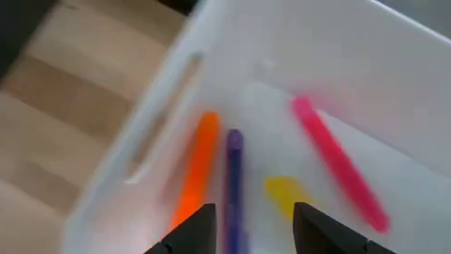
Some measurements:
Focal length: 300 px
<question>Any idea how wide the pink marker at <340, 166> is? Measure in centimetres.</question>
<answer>Around 1.4 centimetres, I'd say.</answer>
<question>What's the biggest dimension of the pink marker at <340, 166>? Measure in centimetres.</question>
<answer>I make the pink marker at <340, 166> about 9.4 centimetres.</answer>
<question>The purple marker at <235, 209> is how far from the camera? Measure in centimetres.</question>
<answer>It's 16.2 centimetres away.</answer>
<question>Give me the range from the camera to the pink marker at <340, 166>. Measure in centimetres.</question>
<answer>I'd say 17.3 centimetres.</answer>
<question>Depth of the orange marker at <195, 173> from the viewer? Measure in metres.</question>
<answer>About 0.160 metres from the camera.</answer>
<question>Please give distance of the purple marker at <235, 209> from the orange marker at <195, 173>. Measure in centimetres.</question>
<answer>Roughly 3.0 centimetres.</answer>
